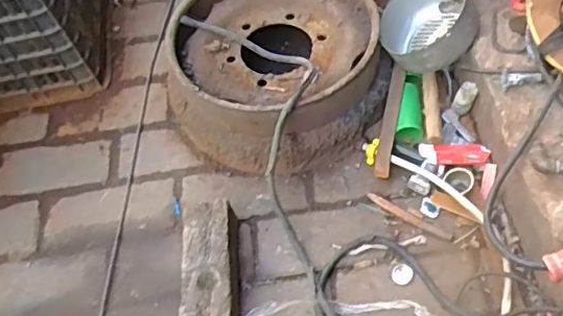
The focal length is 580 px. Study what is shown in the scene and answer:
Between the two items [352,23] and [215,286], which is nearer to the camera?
[215,286]

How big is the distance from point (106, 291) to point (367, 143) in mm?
541

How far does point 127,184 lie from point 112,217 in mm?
78

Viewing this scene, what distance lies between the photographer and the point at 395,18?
1.165m

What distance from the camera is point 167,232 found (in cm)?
109.8

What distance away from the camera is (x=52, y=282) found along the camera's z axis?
108.0 cm

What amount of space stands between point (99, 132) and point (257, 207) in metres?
0.396

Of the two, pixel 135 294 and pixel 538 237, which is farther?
pixel 135 294

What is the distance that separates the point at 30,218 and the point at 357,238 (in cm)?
63.0

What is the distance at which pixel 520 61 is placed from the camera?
0.966m

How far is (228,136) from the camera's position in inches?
43.07

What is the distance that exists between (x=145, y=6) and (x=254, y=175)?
0.616 m

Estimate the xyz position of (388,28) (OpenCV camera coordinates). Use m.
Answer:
(0.219, -0.261, 1.169)

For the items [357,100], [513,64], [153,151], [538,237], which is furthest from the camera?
[153,151]

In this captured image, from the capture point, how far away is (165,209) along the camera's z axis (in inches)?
44.25

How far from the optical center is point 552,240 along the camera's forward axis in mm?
808

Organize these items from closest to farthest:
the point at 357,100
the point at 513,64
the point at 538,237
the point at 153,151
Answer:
the point at 538,237 → the point at 513,64 → the point at 357,100 → the point at 153,151

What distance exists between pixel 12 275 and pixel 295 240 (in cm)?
51.7

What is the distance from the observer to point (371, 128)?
1.110 metres

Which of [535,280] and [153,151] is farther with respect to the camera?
[153,151]

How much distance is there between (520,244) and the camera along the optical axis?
0.936 meters

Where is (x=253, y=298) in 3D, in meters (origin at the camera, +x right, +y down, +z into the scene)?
(-0.046, 0.244, 1.000)

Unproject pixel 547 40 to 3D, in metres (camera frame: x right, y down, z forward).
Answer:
(0.412, -0.183, 0.862)
